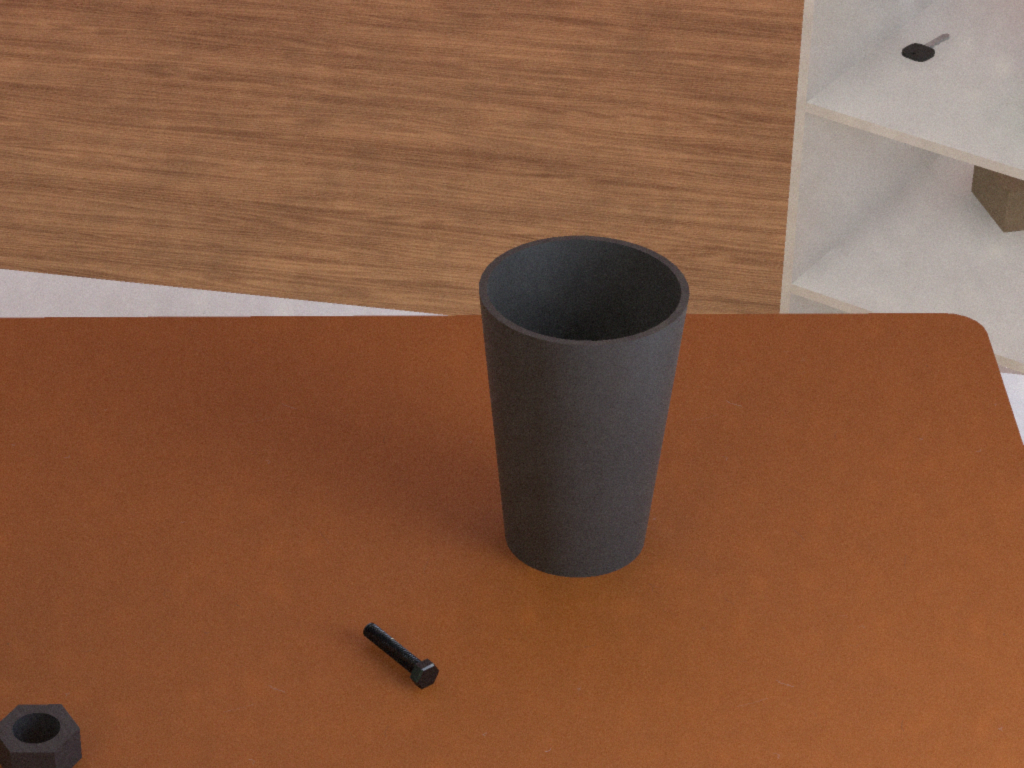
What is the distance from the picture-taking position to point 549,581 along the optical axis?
1.120 m

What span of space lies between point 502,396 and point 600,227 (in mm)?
1652

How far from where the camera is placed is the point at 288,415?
1211mm

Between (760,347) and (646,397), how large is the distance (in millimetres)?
192

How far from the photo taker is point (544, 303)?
1.123 m

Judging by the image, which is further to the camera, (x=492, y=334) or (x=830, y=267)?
(x=830, y=267)

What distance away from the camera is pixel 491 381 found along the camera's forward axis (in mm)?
1093

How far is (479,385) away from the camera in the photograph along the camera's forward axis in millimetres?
1232

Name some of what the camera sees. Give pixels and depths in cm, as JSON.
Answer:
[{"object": "cup", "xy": [580, 394], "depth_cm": 106.6}]

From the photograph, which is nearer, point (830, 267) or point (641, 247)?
point (641, 247)

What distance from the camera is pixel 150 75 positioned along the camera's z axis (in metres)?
2.966

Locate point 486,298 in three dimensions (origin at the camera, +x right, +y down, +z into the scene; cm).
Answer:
(-0.9, -3.1, 107.7)

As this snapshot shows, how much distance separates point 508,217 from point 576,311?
5.316 ft

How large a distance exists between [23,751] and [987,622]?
35.6 cm

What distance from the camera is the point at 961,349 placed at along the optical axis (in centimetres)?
126.2

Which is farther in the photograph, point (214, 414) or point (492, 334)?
point (214, 414)

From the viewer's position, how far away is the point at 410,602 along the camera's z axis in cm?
110.8

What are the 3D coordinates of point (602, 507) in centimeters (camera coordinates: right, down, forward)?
(3.3, 4.6, 110.2)
